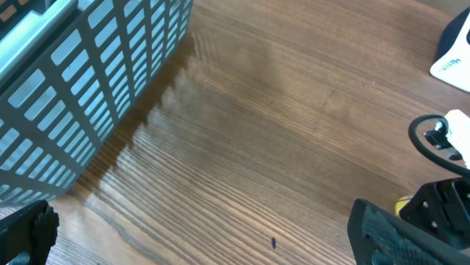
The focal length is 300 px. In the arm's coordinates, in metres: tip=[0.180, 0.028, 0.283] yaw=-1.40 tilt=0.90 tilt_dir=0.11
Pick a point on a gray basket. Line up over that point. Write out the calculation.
Gray basket: pixel (21, 111)
Going straight down, the gripper lands at: (181, 241)
Error right in the image ≈ -0.109 m
Error up in the image ≈ 0.068 m
Image right, in the arm's axes = (cos(yaw), sin(yaw)) = (cos(-1.40), sin(-1.40)) = (0.170, -0.985)
Image up, in the arm's axes = (-sin(yaw), cos(yaw)) = (0.985, 0.170)
Move = error right × image right + error up × image up = -0.109 × (0.170, -0.985) + 0.068 × (0.985, 0.170) = (0.048, 0.119) m
New position = tip + move = (0.180, 0.028) + (0.048, 0.119) = (0.228, 0.147) m
Length of the move = √(0.048² + 0.119²) = 0.128 m
Lined up before moving (within 0.02 m)? 0.128 ≥ 0.02, so no
